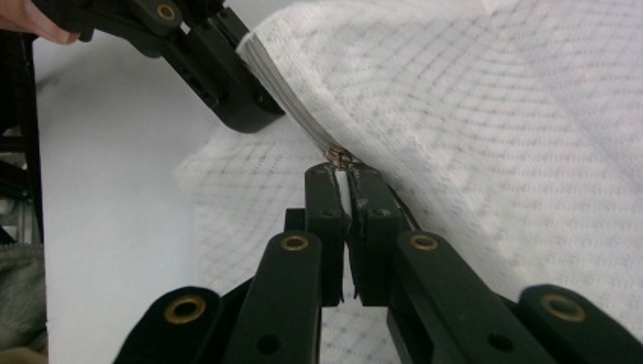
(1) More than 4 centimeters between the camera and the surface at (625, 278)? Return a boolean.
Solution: true
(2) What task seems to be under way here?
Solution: Opening or closing a zipper
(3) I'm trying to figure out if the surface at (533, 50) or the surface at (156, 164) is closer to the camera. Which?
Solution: That's the surface at (533, 50).
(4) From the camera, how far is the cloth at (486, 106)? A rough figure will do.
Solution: Somewhere near 14 centimeters.
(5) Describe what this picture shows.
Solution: A black gripper pinches a zipper slider on a white textured fabric item lying on a white surface, while another black gripper is at the upper left by the zipper's end.
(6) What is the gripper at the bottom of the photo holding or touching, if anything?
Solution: It is gripping the pull of a zipper.
